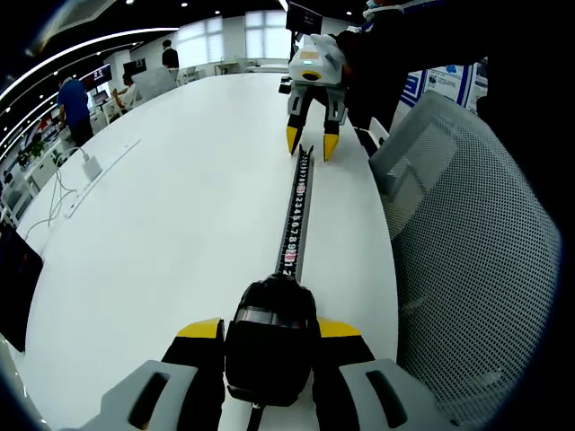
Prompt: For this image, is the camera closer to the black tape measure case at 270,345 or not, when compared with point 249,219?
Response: yes

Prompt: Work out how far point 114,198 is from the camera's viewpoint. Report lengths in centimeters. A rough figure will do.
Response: Approximately 25 cm.

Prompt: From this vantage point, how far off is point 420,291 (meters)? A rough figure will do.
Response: Around 0.16 m.

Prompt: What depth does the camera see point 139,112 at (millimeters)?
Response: Point 139,112 sits about 645 mm away.

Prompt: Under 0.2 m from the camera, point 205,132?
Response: no

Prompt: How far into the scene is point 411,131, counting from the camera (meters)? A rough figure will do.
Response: 0.25 m.

